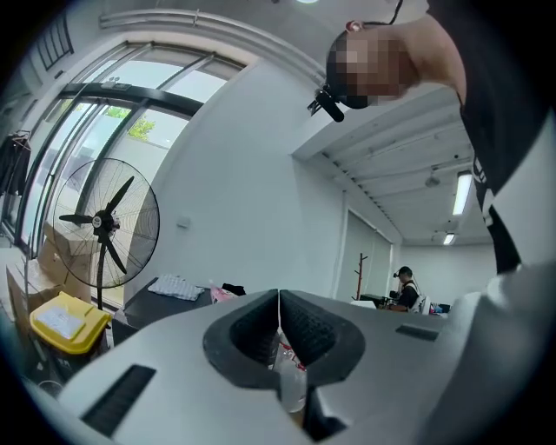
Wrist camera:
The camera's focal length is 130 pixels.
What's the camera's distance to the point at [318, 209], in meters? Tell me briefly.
2.05 metres from the camera.
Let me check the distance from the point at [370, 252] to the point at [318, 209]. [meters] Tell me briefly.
About 2.52 metres apart.
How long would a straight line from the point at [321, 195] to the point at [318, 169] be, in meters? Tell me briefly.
It comes to 0.47 metres.
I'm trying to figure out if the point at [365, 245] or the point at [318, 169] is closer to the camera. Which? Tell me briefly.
Pretty sure it's the point at [318, 169].
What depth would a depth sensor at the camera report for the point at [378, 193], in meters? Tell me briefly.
Estimated at 2.57 metres.
